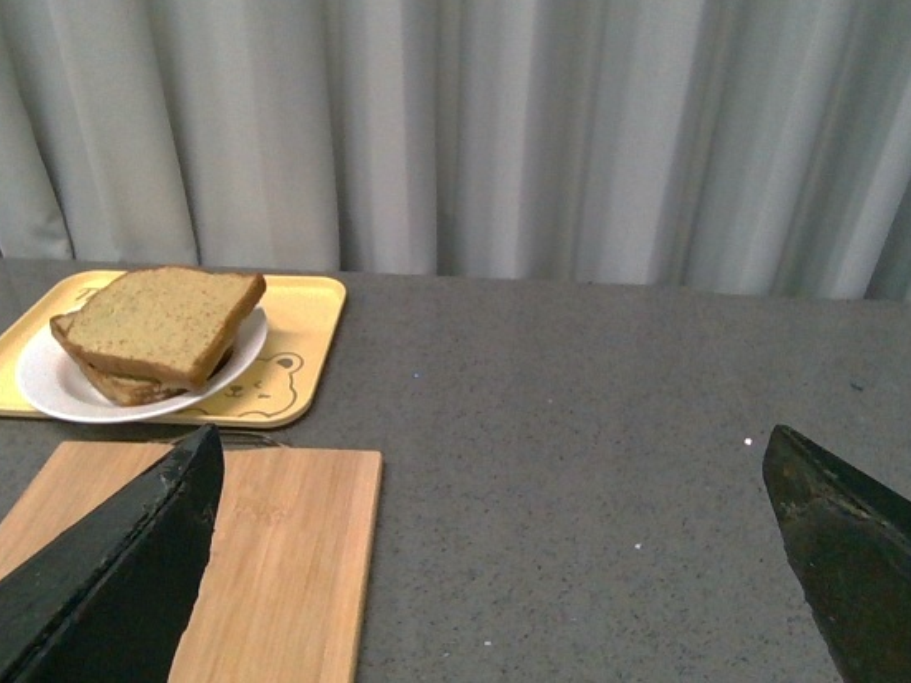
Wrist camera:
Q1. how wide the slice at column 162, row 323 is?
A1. 14.1 cm

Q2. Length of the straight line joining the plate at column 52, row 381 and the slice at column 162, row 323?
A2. 10.3 cm

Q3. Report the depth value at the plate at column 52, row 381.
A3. 52.1 cm

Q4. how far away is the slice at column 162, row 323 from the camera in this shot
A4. 51.6 cm

